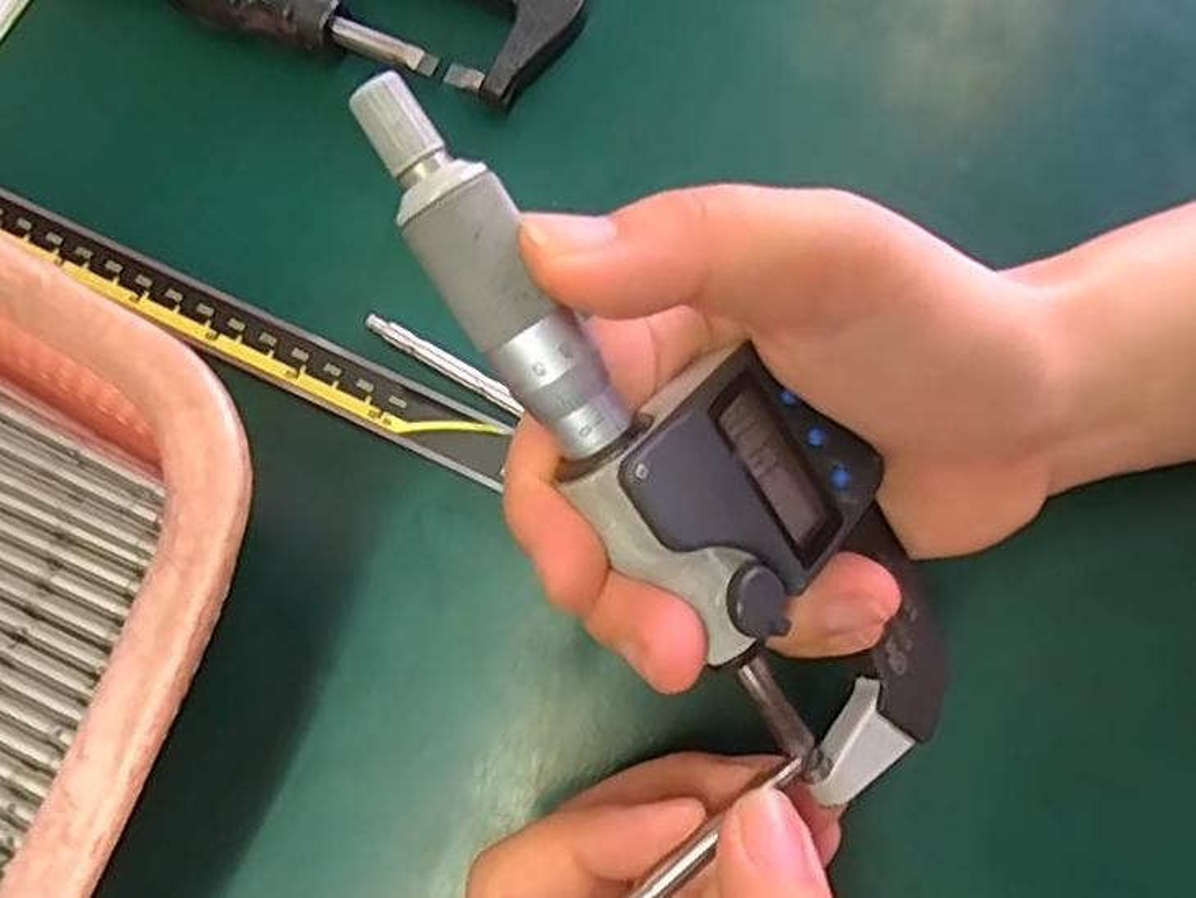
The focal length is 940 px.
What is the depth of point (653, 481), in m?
0.154
